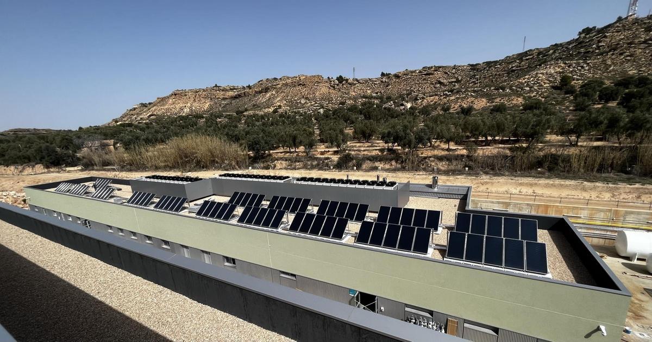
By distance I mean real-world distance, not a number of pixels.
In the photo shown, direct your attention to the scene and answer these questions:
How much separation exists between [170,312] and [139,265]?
8.25 ft

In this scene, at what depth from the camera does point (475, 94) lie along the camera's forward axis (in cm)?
7231

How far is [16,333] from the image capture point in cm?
586

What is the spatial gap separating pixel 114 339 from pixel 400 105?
267 feet

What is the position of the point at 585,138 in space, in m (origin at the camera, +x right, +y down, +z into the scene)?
(38.96, -4.84, 37.53)

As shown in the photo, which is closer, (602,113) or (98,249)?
(98,249)

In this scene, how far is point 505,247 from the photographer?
905 centimetres

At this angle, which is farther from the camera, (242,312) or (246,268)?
(246,268)

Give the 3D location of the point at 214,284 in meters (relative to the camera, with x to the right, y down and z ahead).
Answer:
(-2.89, 2.94, 6.48)

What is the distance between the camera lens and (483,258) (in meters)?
8.87

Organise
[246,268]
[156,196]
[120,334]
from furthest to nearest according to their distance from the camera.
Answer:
[156,196] > [246,268] > [120,334]

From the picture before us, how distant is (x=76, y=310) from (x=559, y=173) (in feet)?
135

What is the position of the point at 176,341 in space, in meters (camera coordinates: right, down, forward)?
(-3.31, 3.78, 5.54)

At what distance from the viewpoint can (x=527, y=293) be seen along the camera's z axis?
25.5ft

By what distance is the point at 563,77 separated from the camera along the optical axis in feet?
198

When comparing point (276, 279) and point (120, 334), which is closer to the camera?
point (120, 334)

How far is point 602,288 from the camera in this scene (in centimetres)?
689

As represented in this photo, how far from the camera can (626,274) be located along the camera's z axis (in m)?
14.8

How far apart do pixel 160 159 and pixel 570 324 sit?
170 feet

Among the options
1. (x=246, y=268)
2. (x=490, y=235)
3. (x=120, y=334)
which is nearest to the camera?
(x=120, y=334)

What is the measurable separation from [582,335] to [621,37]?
9726cm

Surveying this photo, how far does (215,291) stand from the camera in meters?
6.50

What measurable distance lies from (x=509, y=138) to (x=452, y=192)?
35499 millimetres
